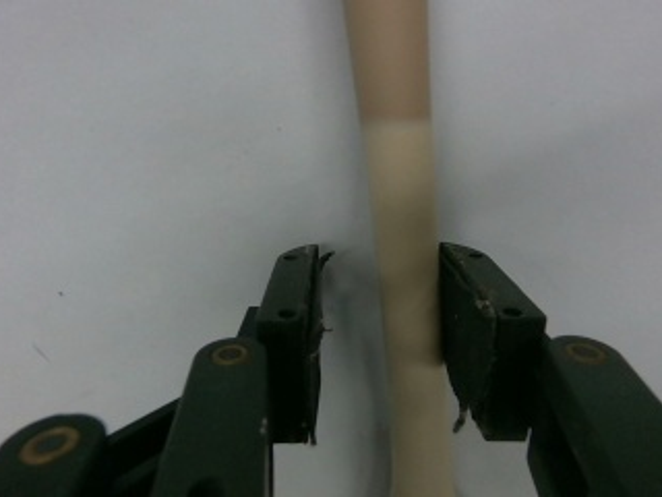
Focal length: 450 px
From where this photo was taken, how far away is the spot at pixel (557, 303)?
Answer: ~11.2 cm.
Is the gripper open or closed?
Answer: It is open.
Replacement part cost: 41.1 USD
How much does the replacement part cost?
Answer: 41.1 USD
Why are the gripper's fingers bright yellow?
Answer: The gripper's fingers are not bright yellow; they are black.
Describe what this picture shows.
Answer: A long, beige, stick-like object lies on a pale, plain surface between the two dark fingers of a gripper.
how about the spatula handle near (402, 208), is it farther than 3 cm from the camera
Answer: Yes.
